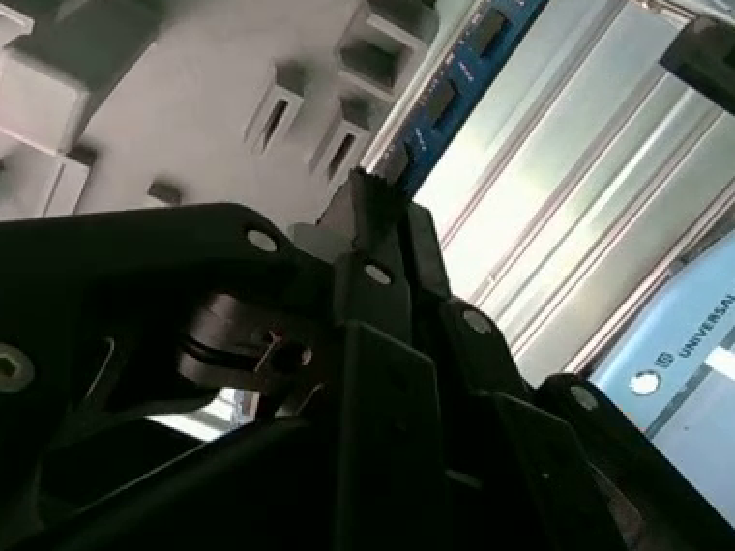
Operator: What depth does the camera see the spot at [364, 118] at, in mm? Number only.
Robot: 372
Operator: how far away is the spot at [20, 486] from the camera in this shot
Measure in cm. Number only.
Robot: 6.9
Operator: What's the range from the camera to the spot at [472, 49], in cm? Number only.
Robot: 17.0
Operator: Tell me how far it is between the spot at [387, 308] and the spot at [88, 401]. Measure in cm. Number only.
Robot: 4.5
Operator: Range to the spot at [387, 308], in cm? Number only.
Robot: 11.6
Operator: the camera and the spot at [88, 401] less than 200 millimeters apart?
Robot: Yes.
